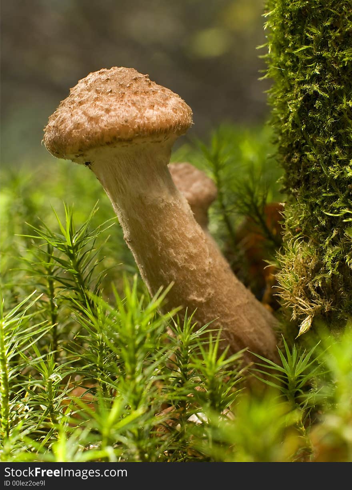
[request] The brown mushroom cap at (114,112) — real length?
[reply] about 3.9 centimetres
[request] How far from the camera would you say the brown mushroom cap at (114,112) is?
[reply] about 14.8 centimetres
